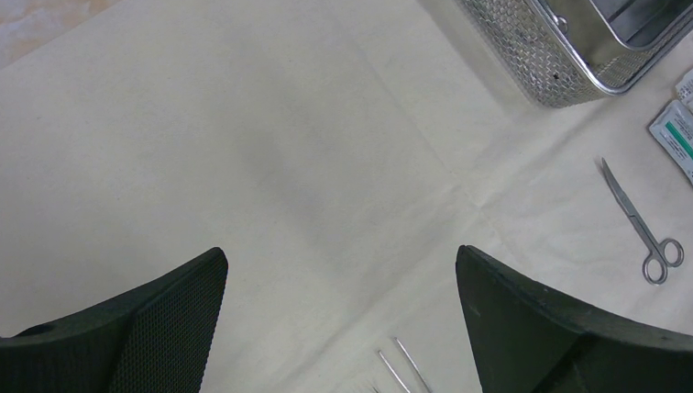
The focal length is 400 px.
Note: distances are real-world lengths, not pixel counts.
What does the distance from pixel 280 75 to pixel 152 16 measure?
10.3 cm

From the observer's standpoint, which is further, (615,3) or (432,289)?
(615,3)

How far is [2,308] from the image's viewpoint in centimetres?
25.6

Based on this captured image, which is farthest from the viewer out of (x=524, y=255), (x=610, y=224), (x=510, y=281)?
(x=610, y=224)

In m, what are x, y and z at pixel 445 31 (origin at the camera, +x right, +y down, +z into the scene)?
(0.087, -0.145, 0.352)

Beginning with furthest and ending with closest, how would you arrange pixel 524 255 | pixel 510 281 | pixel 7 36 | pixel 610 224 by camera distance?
pixel 610 224 > pixel 524 255 > pixel 7 36 > pixel 510 281

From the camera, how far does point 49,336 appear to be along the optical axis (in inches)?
2.60

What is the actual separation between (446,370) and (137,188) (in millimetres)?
280

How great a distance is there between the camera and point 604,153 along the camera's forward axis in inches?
14.96

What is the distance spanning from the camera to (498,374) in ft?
0.35

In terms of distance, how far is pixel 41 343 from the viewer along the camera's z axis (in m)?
0.06

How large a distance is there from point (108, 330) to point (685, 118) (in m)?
0.52

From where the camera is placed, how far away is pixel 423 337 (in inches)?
12.63

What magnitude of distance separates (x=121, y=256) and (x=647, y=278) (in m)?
0.46

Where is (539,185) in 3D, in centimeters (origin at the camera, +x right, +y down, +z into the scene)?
(17.5, -0.9, 36.0)

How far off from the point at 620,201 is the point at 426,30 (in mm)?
245

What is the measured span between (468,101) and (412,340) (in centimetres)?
20.9

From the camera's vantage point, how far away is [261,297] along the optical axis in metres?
0.29

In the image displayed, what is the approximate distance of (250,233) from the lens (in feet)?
0.98

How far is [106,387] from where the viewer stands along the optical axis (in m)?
0.07

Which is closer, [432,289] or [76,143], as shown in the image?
[76,143]

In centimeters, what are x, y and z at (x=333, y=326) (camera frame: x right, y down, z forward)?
(-1.0, 10.1, 30.5)

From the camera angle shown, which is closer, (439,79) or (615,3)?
(439,79)
